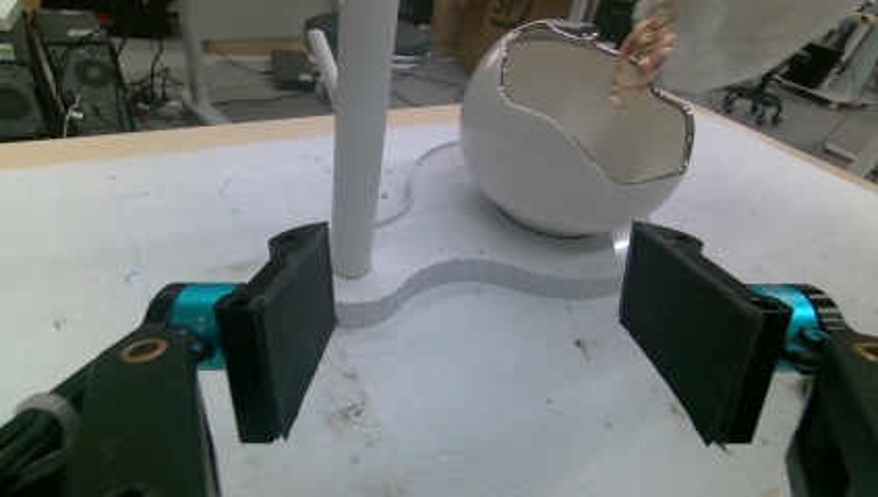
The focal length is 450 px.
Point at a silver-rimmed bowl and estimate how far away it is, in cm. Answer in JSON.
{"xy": [570, 156], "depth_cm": 21.7}
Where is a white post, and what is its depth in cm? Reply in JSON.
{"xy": [363, 133], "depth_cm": 17.6}
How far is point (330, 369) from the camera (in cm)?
19.0
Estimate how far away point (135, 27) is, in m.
2.079
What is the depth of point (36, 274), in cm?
20.0
